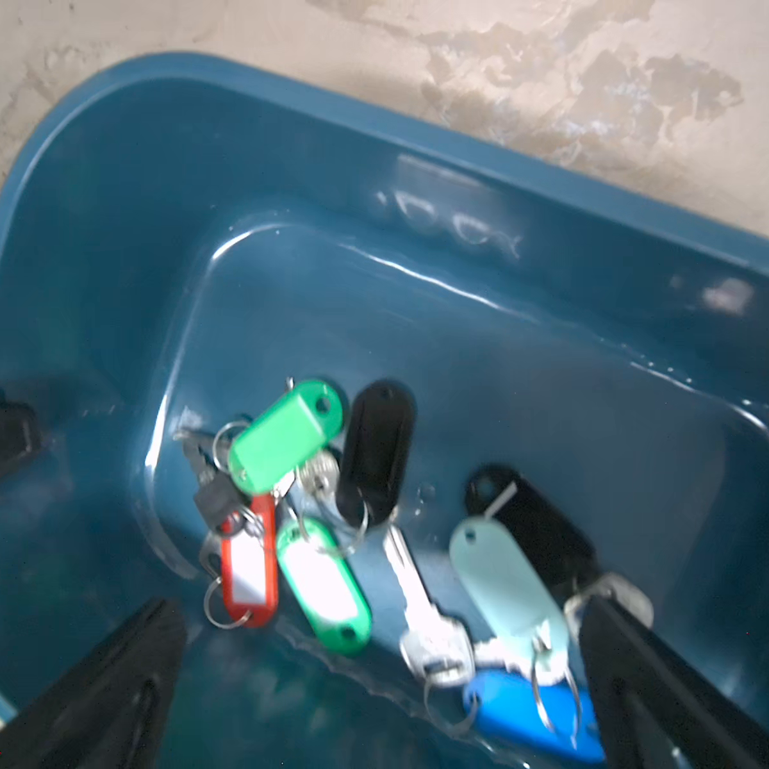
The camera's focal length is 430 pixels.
Pick the item nearer the photo's right edge: the silver key located at <436, 647> or the red-tagged key located at <248, 559>?
Answer: the silver key
Would lifting the red-tagged key located at <248, 559> straight up in the picture leave it on the left side of the image?
Answer: yes
Trimming the image from the bottom edge upward, which of the red-tagged key located at <248, 559> or the green-tagged key located at <295, 428> stays visible longer?
Answer: the green-tagged key
Cropping slivers off the image's lower edge, which object is lost sooner, the red-tagged key located at <248, 559> or the black-tagged key located at <384, 412>?
Answer: the red-tagged key
